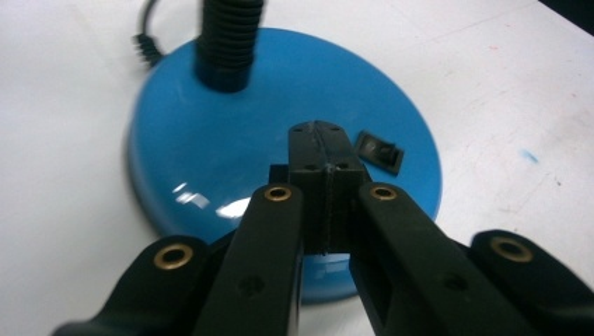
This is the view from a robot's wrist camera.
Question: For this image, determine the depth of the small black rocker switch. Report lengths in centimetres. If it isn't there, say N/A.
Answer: Close to 13 cm.

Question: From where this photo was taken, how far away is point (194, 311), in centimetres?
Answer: Its depth is about 5 cm.

